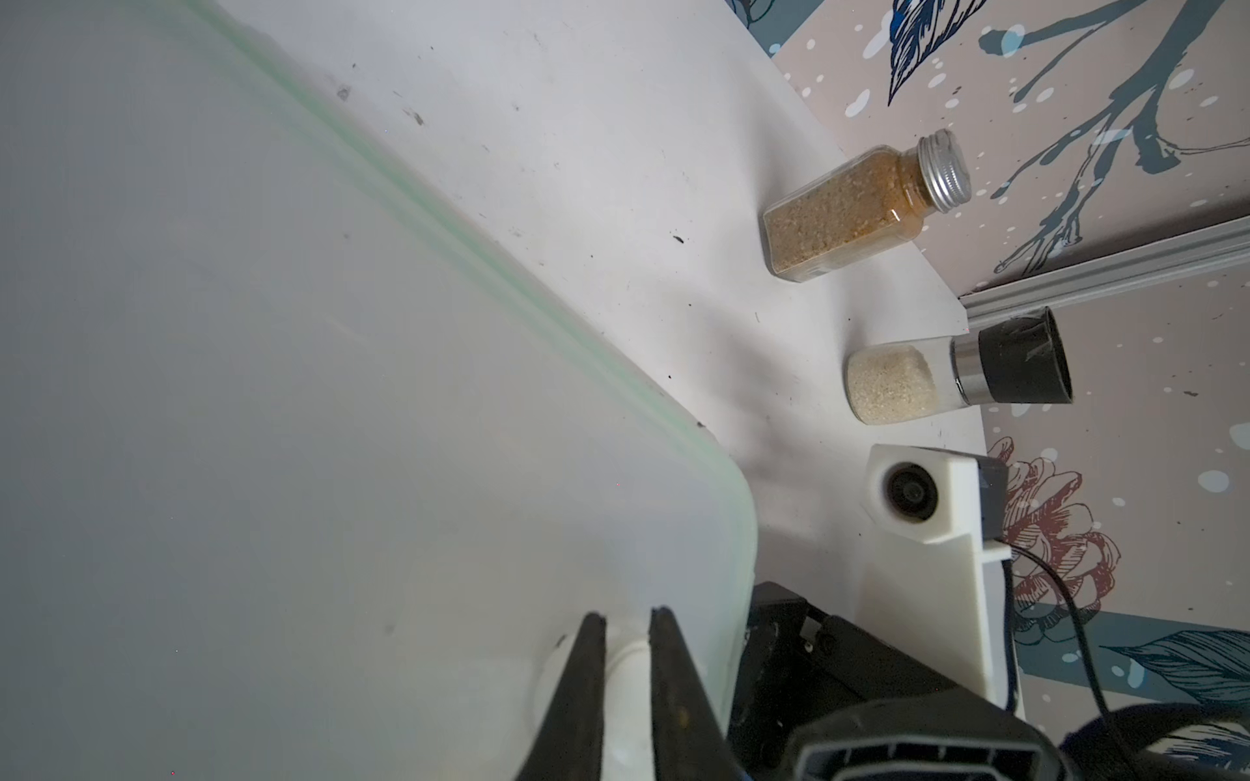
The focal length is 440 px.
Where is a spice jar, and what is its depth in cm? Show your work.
Pixel: (861, 209)
Edges: (847, 163), (881, 251)
Span in pixels = √((881 − 847)² + (251 − 163)²) = 94 px
True span ≈ 5.6 cm
Depth = focal length × true span ÷ span in pixels = 440 × 5.6 ÷ 94 = 26.2 cm
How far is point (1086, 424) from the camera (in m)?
0.62
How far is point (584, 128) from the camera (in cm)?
22.5
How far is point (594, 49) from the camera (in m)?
0.24
